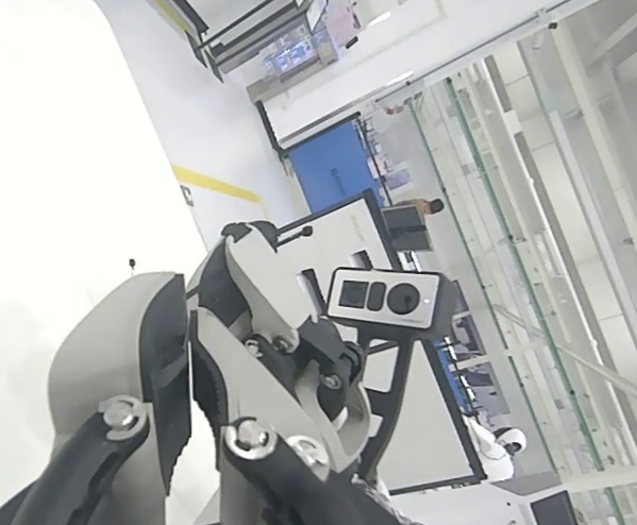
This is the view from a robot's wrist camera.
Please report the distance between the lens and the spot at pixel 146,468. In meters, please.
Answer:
approx. 0.082 meters
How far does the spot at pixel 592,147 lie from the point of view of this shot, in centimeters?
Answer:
approx. 418.4 centimeters
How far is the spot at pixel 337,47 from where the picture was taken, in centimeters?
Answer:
approx. 312.7 centimeters
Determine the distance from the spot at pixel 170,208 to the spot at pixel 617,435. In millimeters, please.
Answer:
approx. 4963 millimeters
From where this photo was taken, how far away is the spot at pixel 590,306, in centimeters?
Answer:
approx. 454.8 centimeters
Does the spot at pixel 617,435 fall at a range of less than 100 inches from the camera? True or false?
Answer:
false
